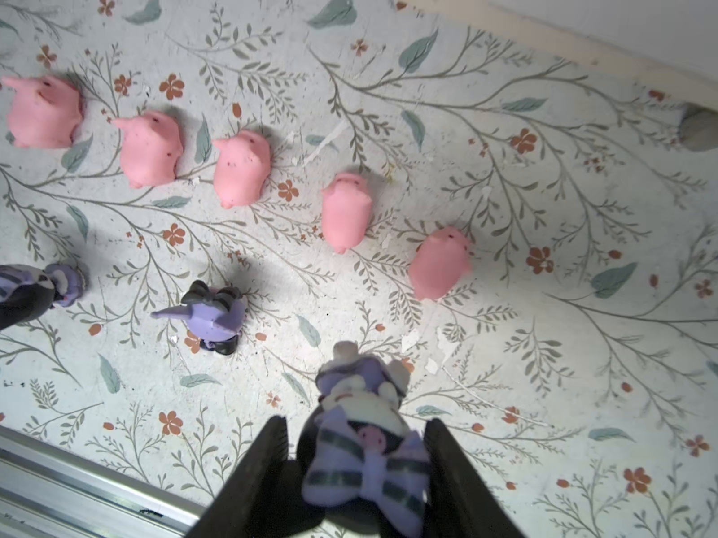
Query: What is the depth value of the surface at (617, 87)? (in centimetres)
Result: approximately 19.5 cm
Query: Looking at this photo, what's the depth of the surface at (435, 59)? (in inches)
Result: approximately 7.8 in
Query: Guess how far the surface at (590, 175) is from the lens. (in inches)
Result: approximately 7.9 in
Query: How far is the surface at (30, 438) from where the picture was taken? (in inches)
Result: approximately 9.3 in
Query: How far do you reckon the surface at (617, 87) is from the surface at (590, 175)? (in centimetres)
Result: approximately 5.4 cm
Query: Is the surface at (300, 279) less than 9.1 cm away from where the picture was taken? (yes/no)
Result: no
